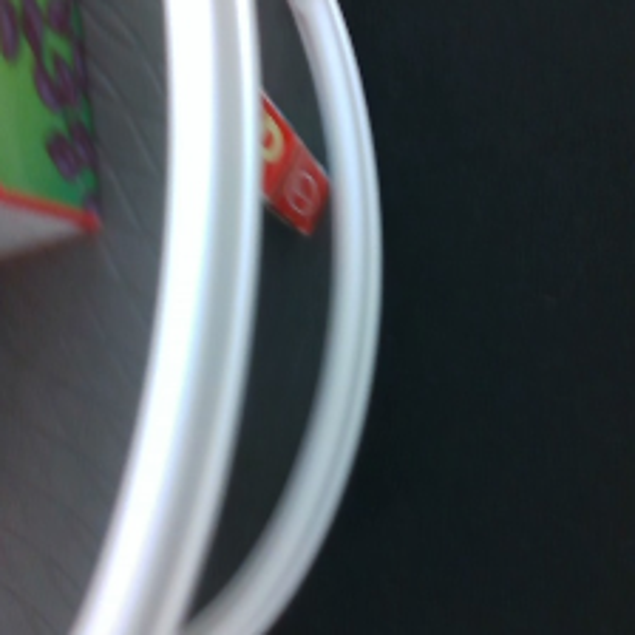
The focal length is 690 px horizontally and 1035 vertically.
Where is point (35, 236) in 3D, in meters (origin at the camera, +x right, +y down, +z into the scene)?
(-0.071, -0.013, 0.172)

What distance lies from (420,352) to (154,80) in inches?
6.89

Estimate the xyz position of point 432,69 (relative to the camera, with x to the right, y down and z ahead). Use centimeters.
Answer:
(4.8, -7.6, 32.0)

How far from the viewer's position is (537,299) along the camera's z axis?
0.30m

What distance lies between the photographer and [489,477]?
0.31 meters

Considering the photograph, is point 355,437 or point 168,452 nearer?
point 168,452

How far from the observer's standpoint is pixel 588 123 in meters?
0.30

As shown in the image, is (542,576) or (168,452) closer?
(168,452)

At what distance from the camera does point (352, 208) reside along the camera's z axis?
0.31 meters

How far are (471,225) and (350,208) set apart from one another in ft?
0.18

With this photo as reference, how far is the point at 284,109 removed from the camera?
0.31 m

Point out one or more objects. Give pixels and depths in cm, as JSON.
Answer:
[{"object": "red label", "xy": [293, 171], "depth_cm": 27.9}, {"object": "turntable", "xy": [214, 327], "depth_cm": 16.4}]

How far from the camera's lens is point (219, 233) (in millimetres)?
165

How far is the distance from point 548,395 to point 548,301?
0.088 ft

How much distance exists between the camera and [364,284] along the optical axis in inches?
12.29

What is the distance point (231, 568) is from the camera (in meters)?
0.32

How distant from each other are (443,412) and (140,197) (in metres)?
0.18
